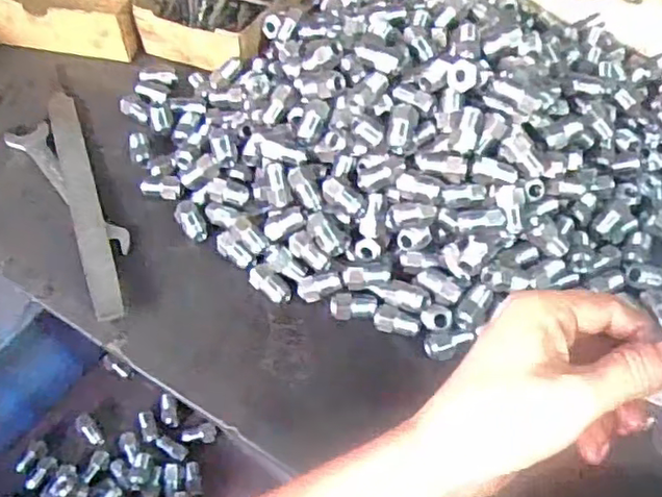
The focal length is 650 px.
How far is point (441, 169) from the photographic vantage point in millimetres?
465

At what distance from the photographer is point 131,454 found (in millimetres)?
648

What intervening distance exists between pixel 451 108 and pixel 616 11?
0.275 meters

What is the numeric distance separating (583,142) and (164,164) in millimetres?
344

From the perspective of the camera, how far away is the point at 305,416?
1.505ft

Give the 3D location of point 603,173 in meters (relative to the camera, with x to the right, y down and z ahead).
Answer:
(0.221, -0.061, 0.539)

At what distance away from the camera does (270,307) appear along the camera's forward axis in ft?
1.627

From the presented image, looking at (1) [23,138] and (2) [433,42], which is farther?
(1) [23,138]

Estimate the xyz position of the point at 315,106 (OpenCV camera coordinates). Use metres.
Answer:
(-0.012, -0.107, 0.497)

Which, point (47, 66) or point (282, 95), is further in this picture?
point (47, 66)

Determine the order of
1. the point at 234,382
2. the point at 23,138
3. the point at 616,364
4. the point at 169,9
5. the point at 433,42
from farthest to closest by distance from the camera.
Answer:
1. the point at 169,9
2. the point at 23,138
3. the point at 433,42
4. the point at 234,382
5. the point at 616,364

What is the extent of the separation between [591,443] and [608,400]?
0.135ft

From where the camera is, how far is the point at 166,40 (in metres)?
0.629

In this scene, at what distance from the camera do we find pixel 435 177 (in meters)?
0.469

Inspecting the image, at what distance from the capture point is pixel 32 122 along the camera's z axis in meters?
0.597

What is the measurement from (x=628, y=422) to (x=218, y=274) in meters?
0.320

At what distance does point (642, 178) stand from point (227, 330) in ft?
1.162

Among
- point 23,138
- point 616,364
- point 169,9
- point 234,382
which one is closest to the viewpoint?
point 616,364

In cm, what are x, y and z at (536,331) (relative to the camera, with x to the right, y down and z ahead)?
(8.8, 3.6, 28.1)

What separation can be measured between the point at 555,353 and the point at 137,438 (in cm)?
50.1

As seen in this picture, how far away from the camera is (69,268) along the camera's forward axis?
537 millimetres

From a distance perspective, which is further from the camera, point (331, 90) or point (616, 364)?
point (331, 90)

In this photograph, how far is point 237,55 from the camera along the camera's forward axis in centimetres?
60.5
